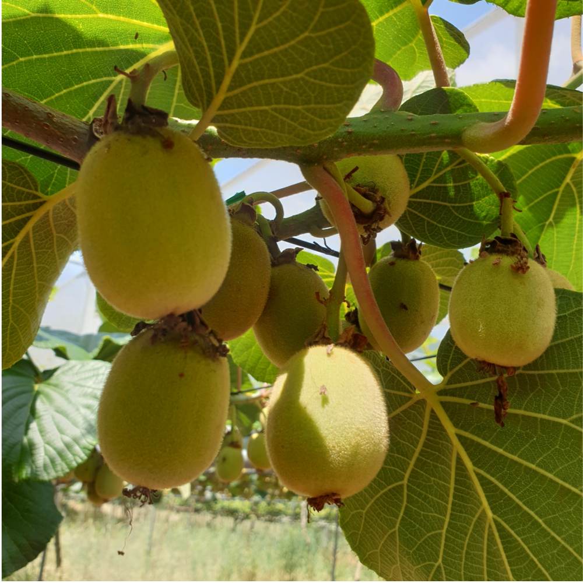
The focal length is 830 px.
distance from camera to the kiwi fruit at [153, 224]:
0.254 m.
direct distance the large green leaf at [449, 184]–the kiwi fruit at [153, 224]:
0.206 m.
the kiwi fruit stem at [361, 273] - width:
0.006 m.
the brown sepal on fruit at [185, 332] size along longest axis:
0.033 m.
the brown sepal on fruit at [185, 332] range from camera:
0.293 m.
the kiwi fruit at [153, 224] measured width:
0.058 m.
